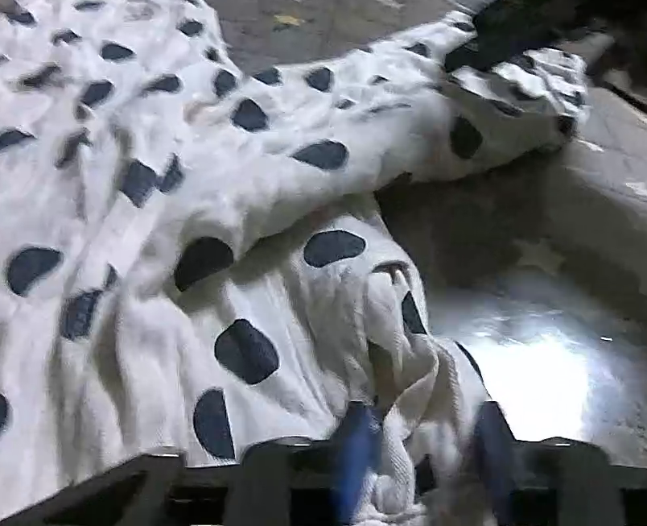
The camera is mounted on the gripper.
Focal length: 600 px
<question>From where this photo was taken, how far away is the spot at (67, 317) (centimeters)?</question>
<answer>about 16.5 cm</answer>
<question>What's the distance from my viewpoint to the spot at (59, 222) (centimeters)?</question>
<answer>about 19.8 cm</answer>
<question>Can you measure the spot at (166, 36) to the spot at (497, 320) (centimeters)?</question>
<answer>about 25.9 cm</answer>
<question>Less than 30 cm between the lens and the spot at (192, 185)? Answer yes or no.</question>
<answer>yes</answer>
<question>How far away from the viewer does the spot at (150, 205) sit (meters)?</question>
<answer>about 0.200 m</answer>
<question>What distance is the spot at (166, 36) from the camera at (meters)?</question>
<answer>about 0.339 m</answer>
